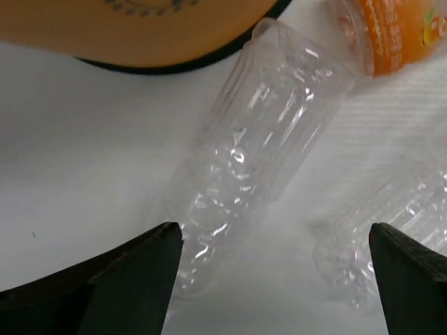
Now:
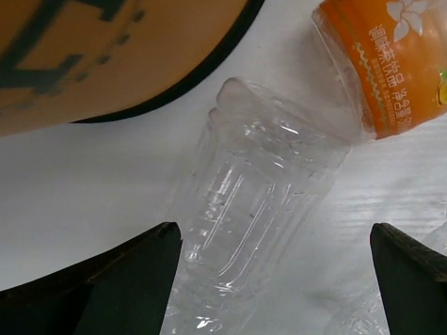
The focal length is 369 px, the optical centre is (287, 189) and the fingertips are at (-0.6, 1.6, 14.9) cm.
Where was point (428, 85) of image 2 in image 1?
[415, 25]
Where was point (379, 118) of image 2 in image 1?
[378, 50]
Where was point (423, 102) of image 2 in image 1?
[411, 40]
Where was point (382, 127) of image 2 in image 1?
[379, 61]
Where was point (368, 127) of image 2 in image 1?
[368, 66]
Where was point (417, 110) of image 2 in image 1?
[406, 48]
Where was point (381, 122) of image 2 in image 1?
[379, 55]
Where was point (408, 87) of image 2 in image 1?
[401, 26]
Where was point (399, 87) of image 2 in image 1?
[394, 24]
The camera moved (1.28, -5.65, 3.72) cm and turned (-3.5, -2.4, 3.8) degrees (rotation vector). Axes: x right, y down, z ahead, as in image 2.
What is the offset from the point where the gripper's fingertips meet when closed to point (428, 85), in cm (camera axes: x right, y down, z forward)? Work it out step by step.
Same point in image 1: (415, 25)
Lens distortion: small
Corrected for the turn = (415, 25) rotated by (3.5, 2.4, -3.8) degrees = (424, -15)
Parallax in y = -15 - 85 = -100 px
Pixels from centre = -15 - 189 = -204 px
Depth = (focal length · move down - pixels from centre · move ahead) / parallax = (369 · (-5.65) - (-204) · 3.72) / (-100) = (-2084.85 - (-758.88)) / (-100) = -1325.97 / (-100) = 13.3 cm
Right of the camera = (x - centre x) · depth / focal length = (428 - 287) · 13.3 / 369 = 5.1 cm
Down from the camera = (y - centre y) · depth / focal length = (85 - 189) · 13.3 / 369 = -3.7 cm
From the fingertips = (right, down, depth) - fingertips = (5.1, -3.7, 13.3) - (-0.6, 1.6, 14.9) = (5.7, -5.3, -1.6) cm
Would closing now pinch that exact spot? no
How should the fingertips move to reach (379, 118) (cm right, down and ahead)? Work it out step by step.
Same point in image 1: (378, 50)
Lens distortion: small
Corrected for the turn = (378, 50) rotated by (3.5, 2.4, -3.8) degrees = (387, 15)
Parallax in y = 15 - 118 = -103 px
Pixels from centre = 15 - 189 = -174 px
Depth = (focal length · move down - pixels from centre · move ahead) / parallax = (369 · (-5.65) - (-174) · 3.72) / (-103) = (-2084.85 - (-647.28)) / (-103) = -1437.57 / (-103) = 14.0 cm
Right of the camera = (x - centre x) · depth / focal length = (379 - 287) · 14.0 / 369 = 3.5 cm
Down from the camera = (y - centre y) · depth / focal length = (118 - 189) · 14.0 / 369 = -2.7 cm
From the fingertips = (right, down, depth) - fingertips = (3.5, -2.7, 14.0) - (-0.6, 1.6, 14.9) = (4.1, -4.3, -0.9) cm
Would closing now pinch that exact spot? no
